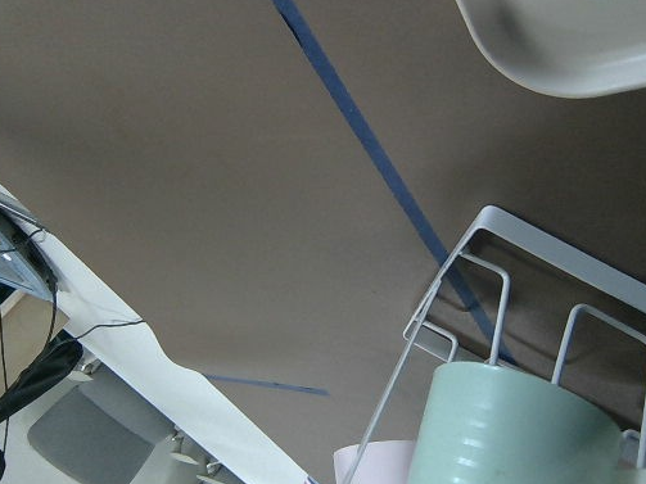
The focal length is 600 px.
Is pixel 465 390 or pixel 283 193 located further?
pixel 283 193

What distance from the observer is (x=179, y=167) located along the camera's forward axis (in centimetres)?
38.1

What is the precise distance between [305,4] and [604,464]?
208 mm

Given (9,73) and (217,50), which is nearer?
(217,50)

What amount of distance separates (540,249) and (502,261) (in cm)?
3.5

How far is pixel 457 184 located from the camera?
0.274m

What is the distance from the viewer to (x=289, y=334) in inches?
18.97

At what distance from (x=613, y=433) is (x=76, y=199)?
0.424 meters

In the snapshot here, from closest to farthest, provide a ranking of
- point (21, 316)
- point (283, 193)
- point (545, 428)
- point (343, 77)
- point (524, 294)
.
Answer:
point (545, 428)
point (343, 77)
point (524, 294)
point (283, 193)
point (21, 316)

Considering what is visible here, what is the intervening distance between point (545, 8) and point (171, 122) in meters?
0.224

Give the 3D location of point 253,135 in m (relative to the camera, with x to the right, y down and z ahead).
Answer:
(-0.037, -0.057, 0.321)

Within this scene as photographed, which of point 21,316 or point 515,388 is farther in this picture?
point 21,316

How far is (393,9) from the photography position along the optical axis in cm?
22.5

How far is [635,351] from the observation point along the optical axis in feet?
0.976

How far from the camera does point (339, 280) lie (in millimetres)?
385

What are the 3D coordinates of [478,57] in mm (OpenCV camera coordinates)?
(59, -70, 222)

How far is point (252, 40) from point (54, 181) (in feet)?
0.925

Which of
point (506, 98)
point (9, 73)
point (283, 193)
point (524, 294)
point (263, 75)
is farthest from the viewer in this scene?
point (9, 73)

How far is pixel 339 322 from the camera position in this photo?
0.427 meters

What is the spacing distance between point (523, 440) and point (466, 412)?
21mm

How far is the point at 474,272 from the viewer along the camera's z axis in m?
0.314

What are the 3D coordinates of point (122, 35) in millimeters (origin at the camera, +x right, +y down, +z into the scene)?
(-105, -109, 315)

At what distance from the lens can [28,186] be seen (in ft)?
1.693
